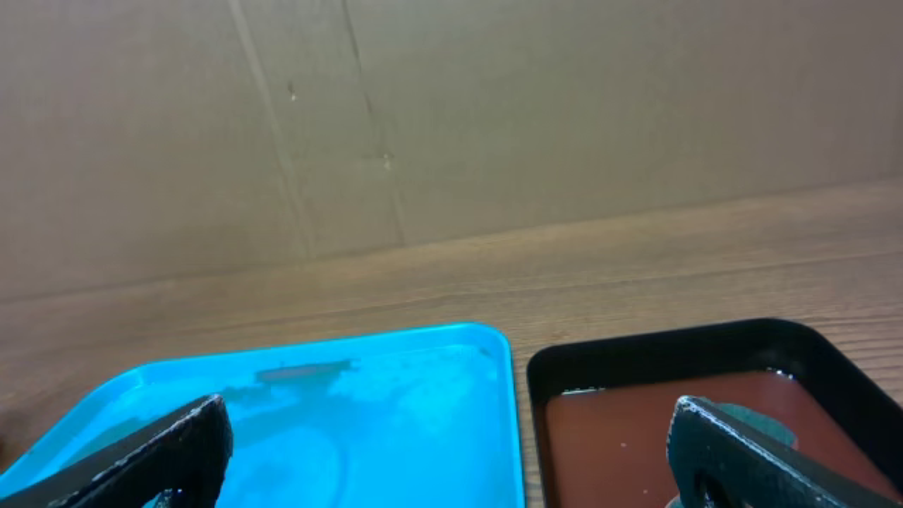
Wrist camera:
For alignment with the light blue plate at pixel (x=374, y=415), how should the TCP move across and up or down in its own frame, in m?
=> Left 0.059 m, then down 0.196 m.
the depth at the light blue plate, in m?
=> 0.360 m.
